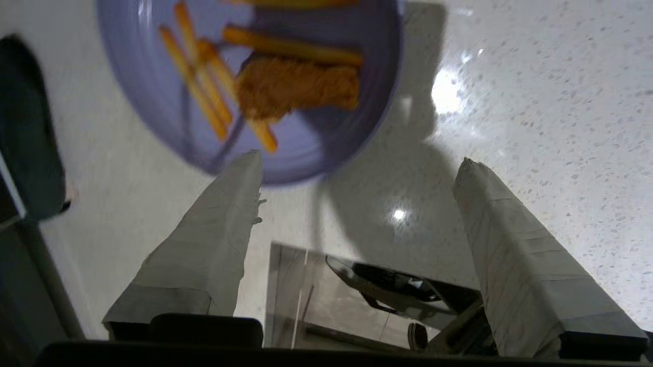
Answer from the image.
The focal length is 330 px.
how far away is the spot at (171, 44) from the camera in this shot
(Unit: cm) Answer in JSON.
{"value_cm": 22.9}
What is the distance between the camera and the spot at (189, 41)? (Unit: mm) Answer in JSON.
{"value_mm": 227}
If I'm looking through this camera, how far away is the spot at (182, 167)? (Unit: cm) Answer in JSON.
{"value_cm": 27.6}
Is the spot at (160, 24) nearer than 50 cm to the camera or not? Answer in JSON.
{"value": true}
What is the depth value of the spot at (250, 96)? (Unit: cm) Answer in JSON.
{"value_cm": 23.1}
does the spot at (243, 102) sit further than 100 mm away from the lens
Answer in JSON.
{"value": true}
